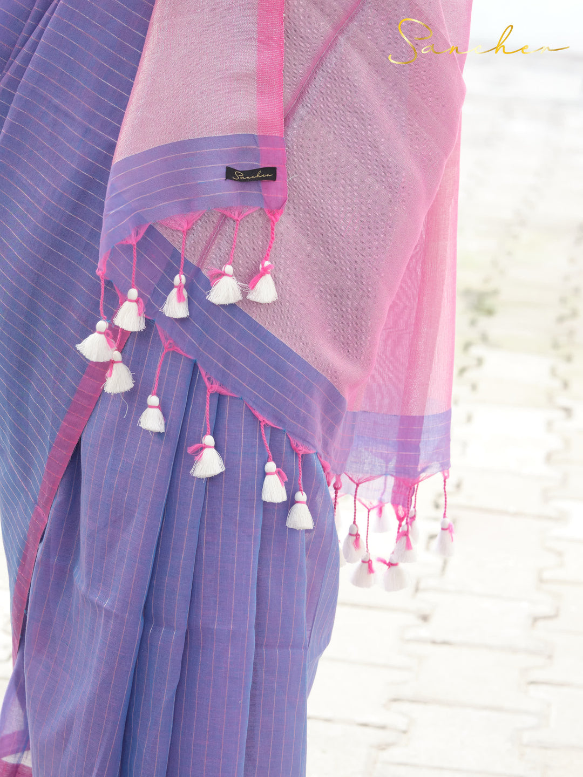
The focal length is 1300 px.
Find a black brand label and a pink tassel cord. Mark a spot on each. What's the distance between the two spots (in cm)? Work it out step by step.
Black brand label: at (251, 174), depth ~ 123.5 cm
Pink tassel cord: at (207, 446), depth ~ 126.3 cm
Offset across the image ~ 26.4 cm
Depth offset = 126.3 - 123.5 = 2.8 cm
Total distance = sqrt(offset across the image**2 + depth offset**2) = sqrt(26.4**2 + 2.8**2) = 26.5 cm
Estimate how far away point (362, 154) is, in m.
1.30
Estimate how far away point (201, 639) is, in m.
1.30
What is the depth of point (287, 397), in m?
1.29
